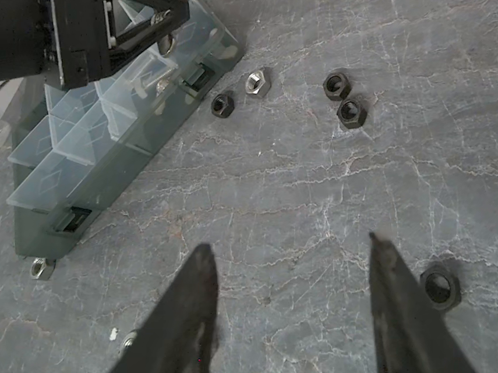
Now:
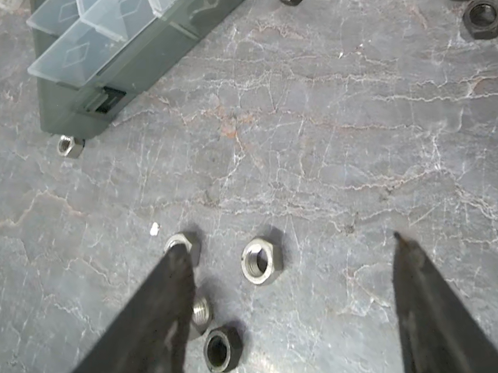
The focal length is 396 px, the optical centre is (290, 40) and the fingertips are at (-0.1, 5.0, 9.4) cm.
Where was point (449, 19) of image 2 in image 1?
[332, 115]
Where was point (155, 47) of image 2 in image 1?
[116, 166]
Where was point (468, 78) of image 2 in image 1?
[346, 159]
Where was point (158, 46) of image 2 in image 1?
[119, 165]
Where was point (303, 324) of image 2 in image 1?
out of view
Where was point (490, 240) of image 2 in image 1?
[364, 288]
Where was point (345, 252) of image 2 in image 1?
[264, 322]
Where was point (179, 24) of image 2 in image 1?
[135, 144]
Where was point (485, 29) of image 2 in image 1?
[351, 121]
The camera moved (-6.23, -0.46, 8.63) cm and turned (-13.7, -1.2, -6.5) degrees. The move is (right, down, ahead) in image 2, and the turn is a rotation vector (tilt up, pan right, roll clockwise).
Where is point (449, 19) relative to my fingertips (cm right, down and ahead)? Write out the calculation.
In image 1: (332, 115)
Lens distortion: small
Corrected for the turn = (332, 115) rotated by (13.7, 1.2, 6.5) degrees = (336, 24)
Shift in x = 336 - 449 = -113 px
Pixels from centre = 336 - 290 = 46 px
Depth = (focal length · move right - pixels from centre · move ahead) / shift = (396 · (-6.23) - 46 · 8.63) / (-113) = (-2467.08 - 396.98) / (-113) = -2864.06 / (-113) = 25.3 cm
Right of the camera = (x - centre x) · depth / focal length = (449 - 290) · 25.3 / 396 = 10.2 cm
Down from the camera = (y - centre y) · depth / focal length = (19 - 40) · 25.3 / 396 = -1.3 cm
From the fingertips = (right, down, depth) - fingertips = (10.2, -1.3, 25.3) - (-0.1, 5.0, 9.4) = (10.3, -6.3, 15.9) cm
Between the fingers? no
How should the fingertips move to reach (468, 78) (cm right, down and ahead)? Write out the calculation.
In image 1: (346, 159)
Lens distortion: small
Corrected for the turn = (346, 159) rotated by (13.7, 1.2, 6.5) degrees = (344, 67)
Shift in x = 344 - 468 = -124 px
Pixels from centre = 344 - 290 = 54 px
Depth = (focal length · move right - pixels from centre · move ahead) / shift = (396 · (-6.23) - 54 · 8.63) / (-124) = (-2467.08 - 466.02) / (-124) = -2933.1 / (-124) = 23.7 cm
Right of the camera ≈ 10.7 cm
Down from the camera ≈ 2.1 cm
From the fingertips = (right, down, depth) - fingertips = (10.7, 2.1, 23.7) - (-0.1, 5.0, 9.4) = (10.8, -2.9, 14.3) cm
Between the fingers? no
